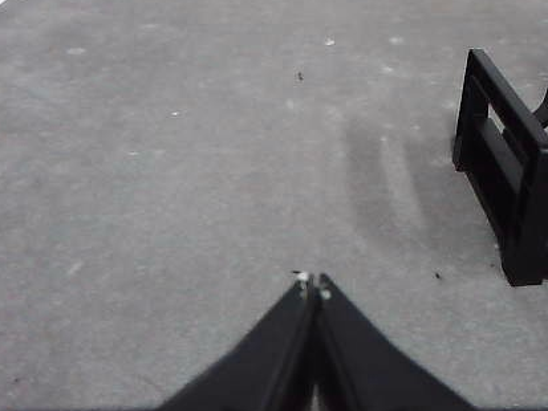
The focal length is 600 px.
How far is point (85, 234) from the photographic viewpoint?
13.35 inches

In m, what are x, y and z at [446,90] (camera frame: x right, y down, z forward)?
(0.137, -0.091, 0.466)

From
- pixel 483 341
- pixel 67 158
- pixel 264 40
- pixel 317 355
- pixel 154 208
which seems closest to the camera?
pixel 317 355

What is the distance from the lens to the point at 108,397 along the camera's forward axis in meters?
0.253

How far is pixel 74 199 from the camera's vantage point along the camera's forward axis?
1.201 feet

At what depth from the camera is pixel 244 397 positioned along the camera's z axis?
84 millimetres

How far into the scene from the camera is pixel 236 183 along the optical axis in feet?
1.224

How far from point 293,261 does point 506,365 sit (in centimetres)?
11.2

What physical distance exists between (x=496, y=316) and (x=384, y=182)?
0.118m

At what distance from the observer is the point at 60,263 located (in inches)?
12.61

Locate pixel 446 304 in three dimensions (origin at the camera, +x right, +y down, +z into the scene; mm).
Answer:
(81, 47, 283)

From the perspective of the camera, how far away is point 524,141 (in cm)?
27.0

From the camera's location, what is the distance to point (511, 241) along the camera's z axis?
0.289 meters

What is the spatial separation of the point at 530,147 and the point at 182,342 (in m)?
0.178

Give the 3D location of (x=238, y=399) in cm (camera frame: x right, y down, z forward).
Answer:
(-0.5, 2.6, 8.3)

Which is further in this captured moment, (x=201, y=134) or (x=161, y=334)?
(x=201, y=134)

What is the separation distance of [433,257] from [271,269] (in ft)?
0.275

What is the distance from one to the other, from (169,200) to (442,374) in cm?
18.7

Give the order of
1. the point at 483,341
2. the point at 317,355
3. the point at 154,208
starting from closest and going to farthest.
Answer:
the point at 317,355 < the point at 483,341 < the point at 154,208

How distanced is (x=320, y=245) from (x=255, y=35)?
32.4 centimetres

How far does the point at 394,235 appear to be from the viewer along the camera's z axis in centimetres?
32.5

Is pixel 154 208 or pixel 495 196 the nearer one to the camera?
pixel 495 196

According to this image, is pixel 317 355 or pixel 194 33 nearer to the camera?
pixel 317 355
